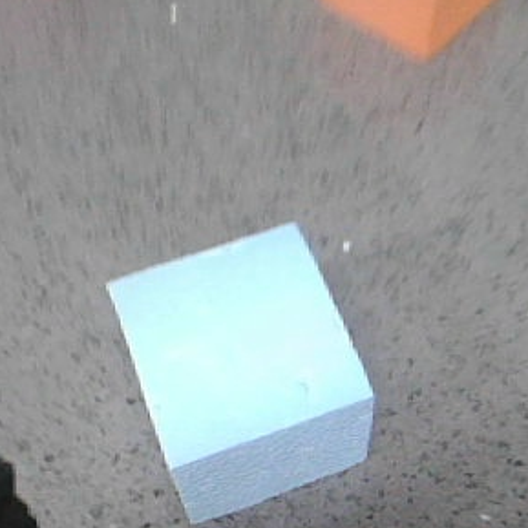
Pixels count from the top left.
What does the blue block at (260, 399) measure across? Tell me briefly.
=> Just about 5.8 cm.
Looking at this photo, what's the depth of the blue block at (260, 399)? Tell me briefly.
=> Maybe 24.1 cm.
